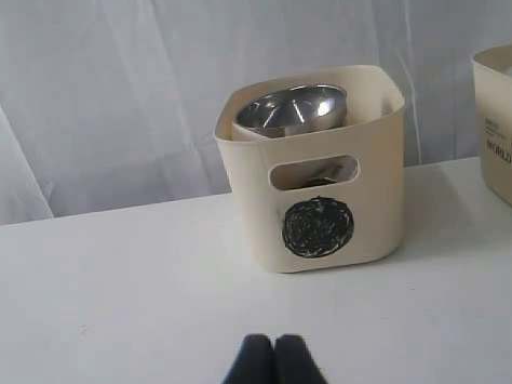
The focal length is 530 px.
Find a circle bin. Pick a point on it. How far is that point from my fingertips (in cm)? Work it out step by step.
Where the fingertips would meet: pixel (273, 373), depth ≈ 12.0 cm
Circle bin: pixel (340, 223), depth ≈ 48.4 cm
Forward = object depth - fingertip depth = 48.4 - 12.0 = 36.4 cm
Right of the fingertips ≈ 6.6 cm
Down from the fingertips ≈ -3.9 cm
Distance = sqrt(forward^2 + right^2 + down^2) = sqrt(36.4^2 + 6.6^2 + (-3.9)^2) = 37.2 cm
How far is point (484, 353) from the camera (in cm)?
38.1
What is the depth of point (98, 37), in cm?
72.6
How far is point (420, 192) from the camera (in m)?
0.648
